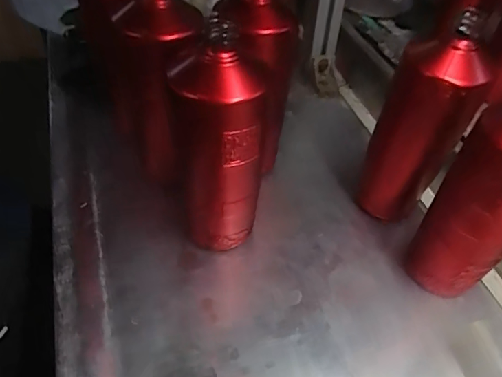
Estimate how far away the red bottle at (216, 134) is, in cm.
37.5
